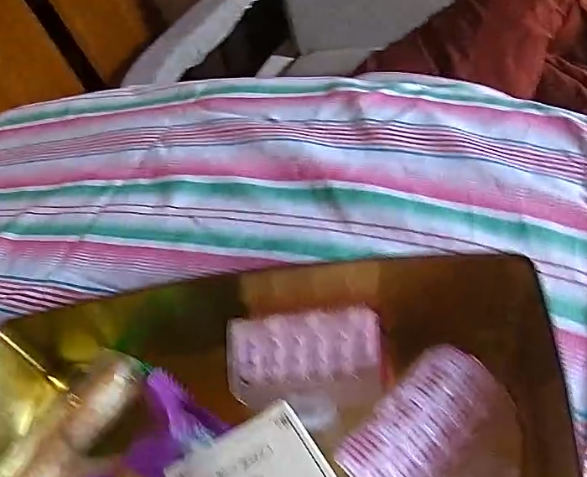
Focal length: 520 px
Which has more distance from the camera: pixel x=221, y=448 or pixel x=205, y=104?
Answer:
pixel x=205, y=104
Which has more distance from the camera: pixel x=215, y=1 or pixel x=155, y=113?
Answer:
pixel x=215, y=1
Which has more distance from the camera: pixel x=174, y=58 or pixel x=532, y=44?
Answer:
pixel x=174, y=58
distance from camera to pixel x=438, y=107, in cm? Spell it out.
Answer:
thirty-six centimetres
